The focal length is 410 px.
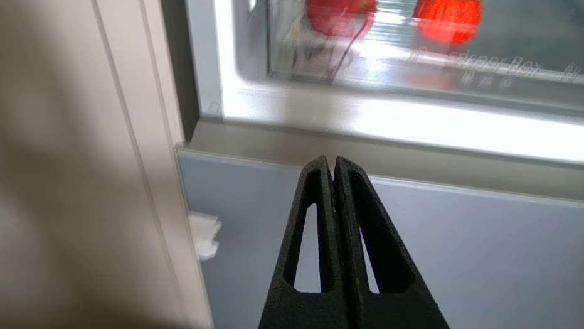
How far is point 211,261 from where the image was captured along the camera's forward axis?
590 mm

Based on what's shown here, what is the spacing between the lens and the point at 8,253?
0.768 meters

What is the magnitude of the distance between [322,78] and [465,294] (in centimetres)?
35.2

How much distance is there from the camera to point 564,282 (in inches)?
19.54

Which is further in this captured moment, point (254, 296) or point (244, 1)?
point (254, 296)

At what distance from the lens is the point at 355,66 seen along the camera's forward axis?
454 millimetres

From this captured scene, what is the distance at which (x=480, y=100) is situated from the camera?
17.28 inches

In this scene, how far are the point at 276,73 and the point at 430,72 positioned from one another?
17.1cm

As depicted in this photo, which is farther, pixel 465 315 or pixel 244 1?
pixel 465 315

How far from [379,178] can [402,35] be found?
0.497 feet

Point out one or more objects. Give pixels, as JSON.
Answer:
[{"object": "drawer", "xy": [522, 71]}, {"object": "pumpkin", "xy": [448, 12]}]

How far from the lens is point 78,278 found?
0.799m

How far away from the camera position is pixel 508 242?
0.463 m

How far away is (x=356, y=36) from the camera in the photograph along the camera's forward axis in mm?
433

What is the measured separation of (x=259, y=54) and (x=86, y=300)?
2.324ft

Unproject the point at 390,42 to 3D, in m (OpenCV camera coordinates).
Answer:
(0.104, -0.129, 0.432)

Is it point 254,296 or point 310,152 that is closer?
point 310,152

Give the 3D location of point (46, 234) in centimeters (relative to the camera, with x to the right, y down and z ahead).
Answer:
(-43.3, 12.4, 70.8)
